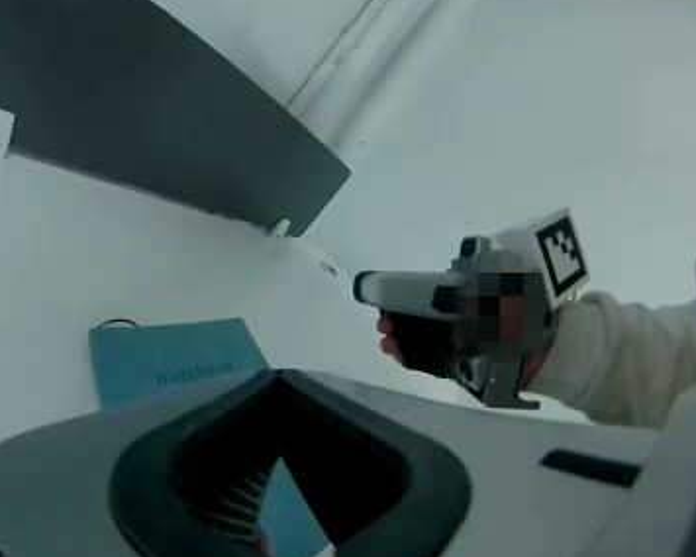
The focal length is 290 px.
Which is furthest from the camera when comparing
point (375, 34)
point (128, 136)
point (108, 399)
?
point (375, 34)

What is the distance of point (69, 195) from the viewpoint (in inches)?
10.23

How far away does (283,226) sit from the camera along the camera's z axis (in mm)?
719

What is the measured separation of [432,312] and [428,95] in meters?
0.870

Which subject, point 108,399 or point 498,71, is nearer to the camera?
point 108,399

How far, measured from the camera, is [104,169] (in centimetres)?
30.8

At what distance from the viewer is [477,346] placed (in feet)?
0.814

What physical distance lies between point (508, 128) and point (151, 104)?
939 mm

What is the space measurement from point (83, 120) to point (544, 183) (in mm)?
1075

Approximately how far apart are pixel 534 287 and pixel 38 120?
536 millimetres

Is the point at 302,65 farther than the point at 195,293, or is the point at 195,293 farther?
the point at 302,65

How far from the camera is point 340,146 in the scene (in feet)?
2.563

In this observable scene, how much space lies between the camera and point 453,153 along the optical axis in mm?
841

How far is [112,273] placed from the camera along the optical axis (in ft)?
0.839

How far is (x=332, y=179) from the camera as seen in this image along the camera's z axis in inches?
29.21

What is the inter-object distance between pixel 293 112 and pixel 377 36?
26.5cm

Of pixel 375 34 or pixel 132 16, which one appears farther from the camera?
pixel 375 34

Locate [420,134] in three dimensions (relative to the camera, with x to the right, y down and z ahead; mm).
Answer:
(236, -429, 847)

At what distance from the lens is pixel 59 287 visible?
0.191m

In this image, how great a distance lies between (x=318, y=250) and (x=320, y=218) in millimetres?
100

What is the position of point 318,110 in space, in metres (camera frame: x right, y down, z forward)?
(-0.053, -0.368, 0.586)

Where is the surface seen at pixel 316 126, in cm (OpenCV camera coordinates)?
(-6.0, -33.8, 60.3)

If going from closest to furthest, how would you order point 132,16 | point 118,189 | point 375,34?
point 132,16
point 118,189
point 375,34
